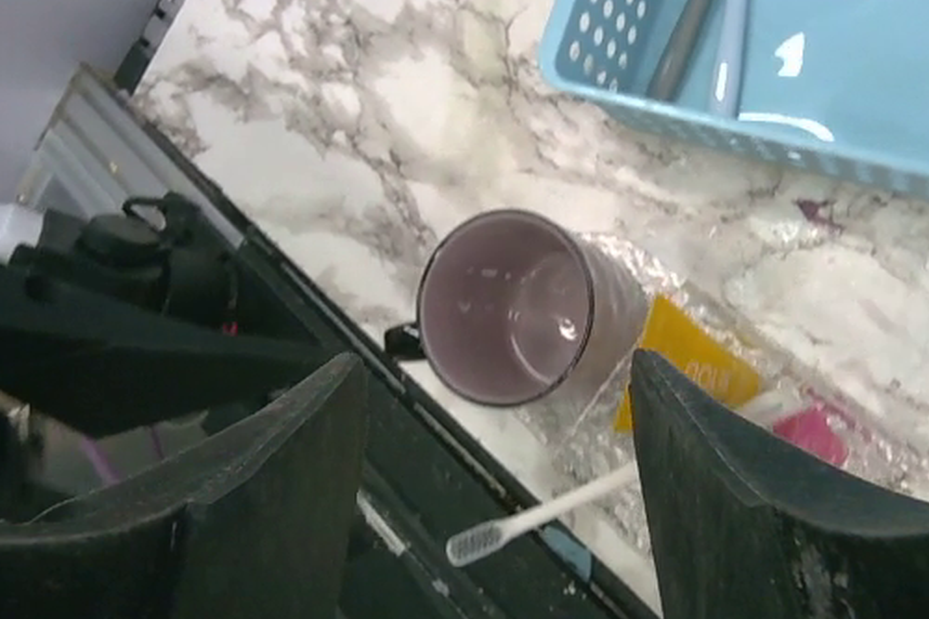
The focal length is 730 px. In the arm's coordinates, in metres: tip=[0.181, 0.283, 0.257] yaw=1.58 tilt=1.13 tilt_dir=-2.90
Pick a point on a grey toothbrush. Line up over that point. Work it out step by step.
Grey toothbrush: at (675, 60)
Where the gripper would land: (732, 400)
Gap right in the image ≈ -0.013 m
Gap up in the image ≈ 0.179 m
Image right, in the arm's axes = (cos(yaw), sin(yaw)) = (cos(1.58), sin(1.58)) = (-0.009, 1.000)
Image up, in the arm's axes = (-sin(yaw), cos(yaw)) = (-1.000, -0.009)
Move = gap right · image right + gap up · image up = -0.013 · (-0.009, 1.000) + 0.179 · (-1.000, -0.009) = (-0.179, -0.015) m
New position = tip + move = (0.181, 0.283) + (-0.179, -0.015) = (0.002, 0.268) m
Distance to move = √((-0.179)² + (-0.015)²) = 0.180 m
Lined up already (within 0.02 m)? 0.180 ≥ 0.02, so no
